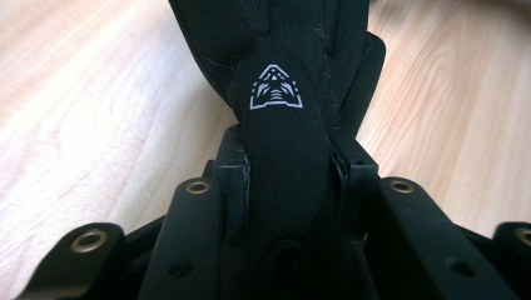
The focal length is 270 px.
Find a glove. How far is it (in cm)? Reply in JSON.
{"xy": [284, 174], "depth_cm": 8.1}
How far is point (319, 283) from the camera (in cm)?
7.7
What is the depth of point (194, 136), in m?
0.15
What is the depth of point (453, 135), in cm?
19.4
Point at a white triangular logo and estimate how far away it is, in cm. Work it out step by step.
Pixel: (276, 89)
Opposite edges: (252, 87), (296, 85)
Apparent span = sqrt((296 - 252)**2 + (87 - 85)**2) = 44 px
Physical span ~ 1.5 cm
Depth = focal length * physical span / apparent span = 270 * 1.5 / 44 = 9.2 cm
